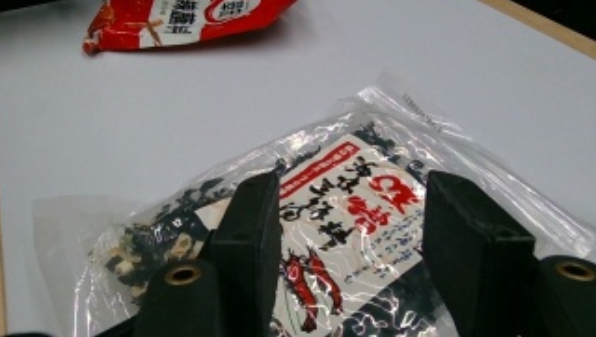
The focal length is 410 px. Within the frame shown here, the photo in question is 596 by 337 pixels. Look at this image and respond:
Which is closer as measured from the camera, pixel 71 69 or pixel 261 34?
pixel 71 69

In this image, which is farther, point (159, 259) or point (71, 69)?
point (71, 69)

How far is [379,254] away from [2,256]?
226 millimetres

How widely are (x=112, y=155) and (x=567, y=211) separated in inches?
12.45

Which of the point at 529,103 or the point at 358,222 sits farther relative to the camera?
the point at 529,103

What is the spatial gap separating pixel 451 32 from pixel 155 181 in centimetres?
33.0

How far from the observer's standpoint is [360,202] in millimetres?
236

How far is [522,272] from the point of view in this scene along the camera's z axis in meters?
0.069

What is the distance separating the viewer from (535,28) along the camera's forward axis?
1.391 feet

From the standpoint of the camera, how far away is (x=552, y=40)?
15.94 inches

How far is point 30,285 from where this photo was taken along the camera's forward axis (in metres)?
0.233

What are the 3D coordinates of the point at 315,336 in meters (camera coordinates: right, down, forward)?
(0.008, 0.075, 0.180)

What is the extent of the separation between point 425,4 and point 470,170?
0.276 m

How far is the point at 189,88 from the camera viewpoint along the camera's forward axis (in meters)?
0.360

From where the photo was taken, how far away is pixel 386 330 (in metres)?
0.184

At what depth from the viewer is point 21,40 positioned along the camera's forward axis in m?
0.428

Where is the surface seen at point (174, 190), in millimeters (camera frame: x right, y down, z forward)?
(-82, 15, 274)

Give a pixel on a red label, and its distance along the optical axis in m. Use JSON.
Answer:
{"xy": [321, 166], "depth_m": 0.261}
